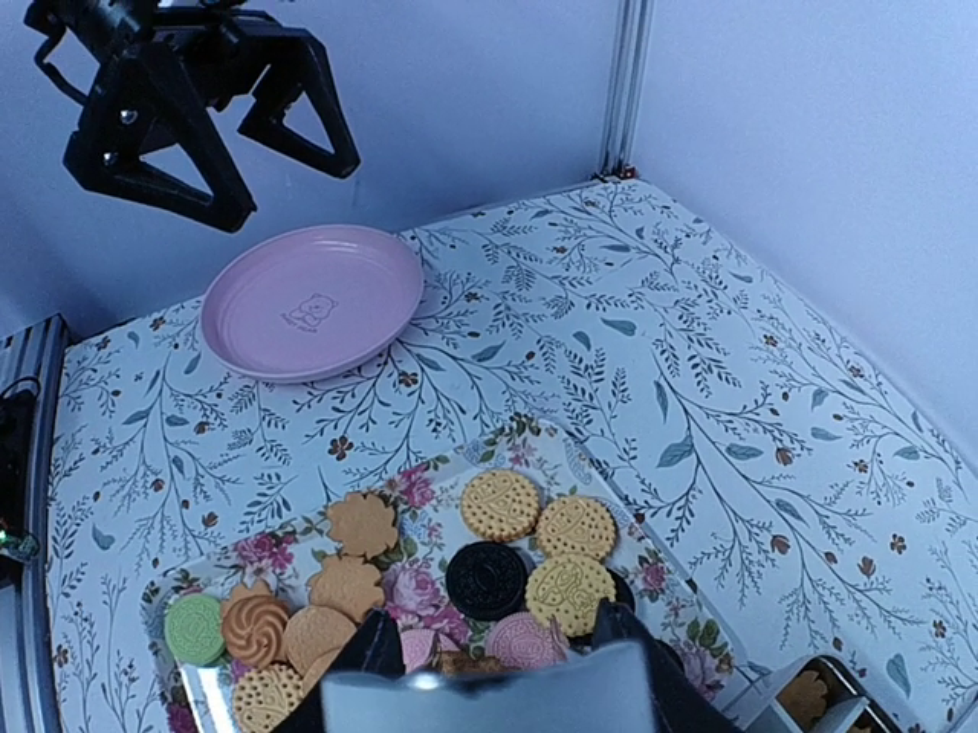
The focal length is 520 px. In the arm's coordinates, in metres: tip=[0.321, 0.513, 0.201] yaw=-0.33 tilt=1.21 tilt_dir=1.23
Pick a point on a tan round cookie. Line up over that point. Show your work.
Tan round cookie: at (500, 500)
Where the gripper would land: (489, 717)
Gap right in the picture ≈ 0.008 m
Gap up in the picture ≈ 0.128 m
Picture right, in the arm's axes = (cos(yaw), sin(yaw)) = (cos(-0.33), sin(-0.33)) = (0.946, -0.324)
Picture up, in the arm's axes = (-sin(yaw), cos(yaw)) = (0.324, 0.946)
Move = gap right · picture right + gap up · picture up = 0.008 · (0.946, -0.324) + 0.128 · (0.324, 0.946) = (0.049, 0.118) m
Goal = tip + move = (0.321, 0.513) + (0.049, 0.118) = (0.370, 0.631) m
Length of the move = √(0.049² + 0.118²) = 0.128 m
Already lined up (within 0.02 m)? 0.128 ≥ 0.02, so no
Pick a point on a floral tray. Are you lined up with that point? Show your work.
Floral tray: at (531, 446)
Where the gripper would land: (489, 717)
Gap right in the picture ≈ 0.029 m
Gap up in the picture ≈ 0.174 m
Picture right, in the arm's axes = (cos(yaw), sin(yaw)) = (cos(-0.33), sin(-0.33)) = (0.946, -0.324)
Picture up, in the arm's axes = (-sin(yaw), cos(yaw)) = (0.324, 0.946)
Move = gap right · picture right + gap up · picture up = 0.029 · (0.946, -0.324) + 0.174 · (0.324, 0.946) = (0.084, 0.155) m
Goal = tip + move = (0.321, 0.513) + (0.084, 0.155) = (0.405, 0.668) m
Length of the move = √(0.084² + 0.155²) = 0.176 m
Lined up (within 0.02 m)? 0.176 ≥ 0.02, so no
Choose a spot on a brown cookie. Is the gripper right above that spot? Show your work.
Brown cookie: at (347, 584)
Where the gripper would land: (489, 717)
Gap right in the picture ≈ -0.078 m
Gap up in the picture ≈ 0.070 m
Picture right, in the arm's axes = (cos(yaw), sin(yaw)) = (cos(-0.33), sin(-0.33)) = (0.946, -0.324)
Picture up, in the arm's axes = (-sin(yaw), cos(yaw)) = (0.324, 0.946)
Move = gap right · picture right + gap up · picture up = -0.078 · (0.946, -0.324) + 0.070 · (0.324, 0.946) = (-0.051, 0.091) m
Goal = tip + move = (0.321, 0.513) + (-0.051, 0.091) = (0.270, 0.604) m
Length of the move = √((-0.051)² + 0.091²) = 0.104 m
Lined up (within 0.02 m)? 0.104 ≥ 0.02, so no
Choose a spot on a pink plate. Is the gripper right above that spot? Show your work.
Pink plate: at (317, 298)
Where the gripper would land: (489, 717)
Gap right in the picture ≈ -0.150 m
Gap up in the picture ≈ 0.324 m
Picture right, in the arm's axes = (cos(yaw), sin(yaw)) = (cos(-0.33), sin(-0.33)) = (0.946, -0.324)
Picture up, in the arm's axes = (-sin(yaw), cos(yaw)) = (0.324, 0.946)
Move = gap right · picture right + gap up · picture up = -0.150 · (0.946, -0.324) + 0.324 · (0.324, 0.946) = (-0.037, 0.355) m
Goal = tip + move = (0.321, 0.513) + (-0.037, 0.355) = (0.284, 0.868) m
Length of the move = √((-0.037)² + 0.355²) = 0.357 m
Lined up (within 0.02 m)? 0.357 ≥ 0.02, so no
